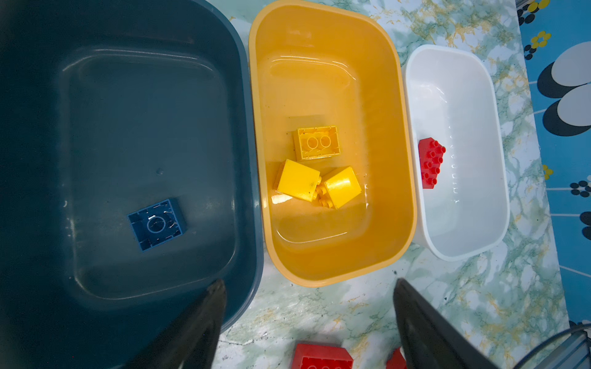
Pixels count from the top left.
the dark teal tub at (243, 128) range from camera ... 0.177 m.
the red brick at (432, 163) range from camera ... 0.291 m.
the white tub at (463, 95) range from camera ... 0.315 m.
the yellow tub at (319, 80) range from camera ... 0.263 m.
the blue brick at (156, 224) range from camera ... 0.178 m.
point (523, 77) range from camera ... 0.440 m.
